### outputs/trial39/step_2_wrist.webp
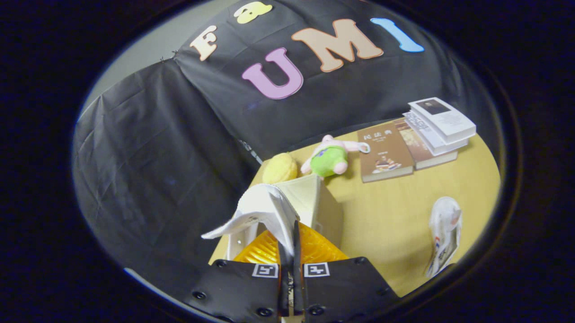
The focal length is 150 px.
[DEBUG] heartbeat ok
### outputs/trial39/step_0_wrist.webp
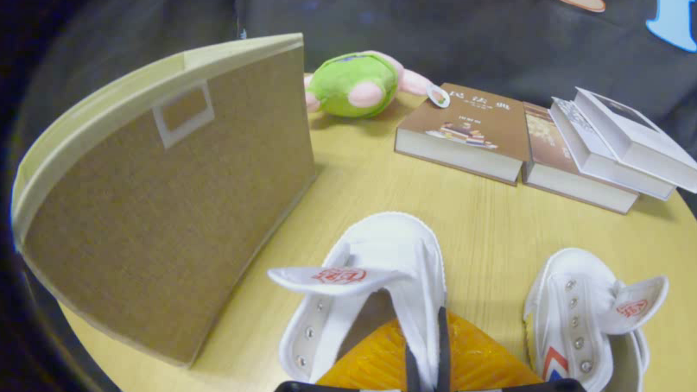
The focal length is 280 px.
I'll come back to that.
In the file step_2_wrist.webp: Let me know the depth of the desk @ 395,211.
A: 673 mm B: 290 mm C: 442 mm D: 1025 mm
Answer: B
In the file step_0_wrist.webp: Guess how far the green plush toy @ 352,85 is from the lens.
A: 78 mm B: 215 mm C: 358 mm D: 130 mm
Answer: C
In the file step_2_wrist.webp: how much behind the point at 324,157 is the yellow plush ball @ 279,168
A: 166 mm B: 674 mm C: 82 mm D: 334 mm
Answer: A
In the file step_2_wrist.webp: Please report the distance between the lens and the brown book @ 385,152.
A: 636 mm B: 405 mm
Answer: B
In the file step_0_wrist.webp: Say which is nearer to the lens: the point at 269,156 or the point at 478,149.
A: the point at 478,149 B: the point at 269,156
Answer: B
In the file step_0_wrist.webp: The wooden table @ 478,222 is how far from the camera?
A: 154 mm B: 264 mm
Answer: B
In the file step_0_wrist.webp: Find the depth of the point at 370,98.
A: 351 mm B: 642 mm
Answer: A
